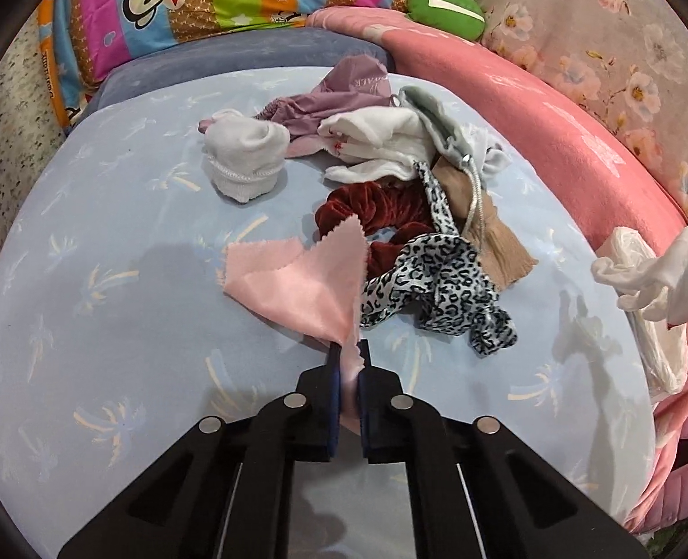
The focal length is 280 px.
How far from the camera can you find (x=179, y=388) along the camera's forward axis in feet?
0.357

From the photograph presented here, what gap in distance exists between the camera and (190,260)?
5.68 inches

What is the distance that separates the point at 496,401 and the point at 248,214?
183 millimetres

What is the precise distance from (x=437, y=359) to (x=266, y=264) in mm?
101

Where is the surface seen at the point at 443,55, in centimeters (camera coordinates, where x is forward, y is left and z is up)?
(42.5, -20.9, 48.2)

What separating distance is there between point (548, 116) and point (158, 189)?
56.4cm

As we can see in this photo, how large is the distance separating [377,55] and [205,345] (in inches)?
28.88

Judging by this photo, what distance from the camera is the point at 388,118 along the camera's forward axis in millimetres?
136

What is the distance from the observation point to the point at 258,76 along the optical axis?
29.6 centimetres

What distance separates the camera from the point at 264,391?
0.116m

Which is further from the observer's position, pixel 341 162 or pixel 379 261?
pixel 341 162

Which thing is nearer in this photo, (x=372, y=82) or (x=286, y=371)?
(x=286, y=371)

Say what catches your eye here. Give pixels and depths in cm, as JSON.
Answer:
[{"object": "leopard-print scrunchie", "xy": [440, 279], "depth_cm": 12.1}, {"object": "tan sock", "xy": [490, 239], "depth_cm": 14.9}, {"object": "rolled white sock", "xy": [246, 162], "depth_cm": 13.9}, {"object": "grey pouch", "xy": [429, 112], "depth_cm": 13.7}, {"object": "dark red scrunchie", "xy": [368, 207], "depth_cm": 14.9}, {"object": "mauve garment", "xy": [337, 94], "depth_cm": 17.3}]

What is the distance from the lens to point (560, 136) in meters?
0.312

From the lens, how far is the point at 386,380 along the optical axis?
9.2cm

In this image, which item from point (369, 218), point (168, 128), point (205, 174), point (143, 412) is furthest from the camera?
point (168, 128)

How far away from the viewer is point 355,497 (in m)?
0.094

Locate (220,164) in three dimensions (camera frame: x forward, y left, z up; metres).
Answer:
(0.145, 0.074, 0.068)
